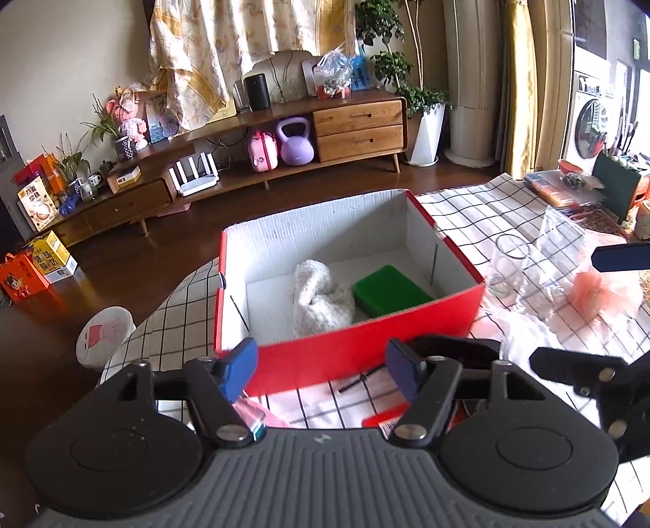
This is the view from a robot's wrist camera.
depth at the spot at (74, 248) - 168 cm
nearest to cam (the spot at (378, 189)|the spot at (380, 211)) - the spot at (380, 211)
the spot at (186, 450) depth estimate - 5 cm
